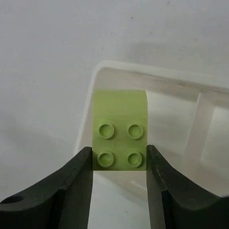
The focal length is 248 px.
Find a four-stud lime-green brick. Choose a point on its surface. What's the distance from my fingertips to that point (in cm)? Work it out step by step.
Where the fingertips would meet: pixel (120, 151), depth ≈ 14.9 cm
Four-stud lime-green brick: pixel (120, 131), depth ≈ 13.8 cm
Ahead = object depth - fingertip depth = 13.8 - 14.9 = -1.1 cm
Right of the fingertips ≈ 0.1 cm
Down from the fingertips ≈ -1.2 cm
Distance = √(ahead² + right² + down²) = √((-1.1)² + 0.1² + (-1.2)²) = 1.6 cm
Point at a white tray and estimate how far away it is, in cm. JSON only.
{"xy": [209, 87], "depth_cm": 15.4}
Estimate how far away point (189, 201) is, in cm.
6.8
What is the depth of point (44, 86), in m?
0.362
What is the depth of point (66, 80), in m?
0.332
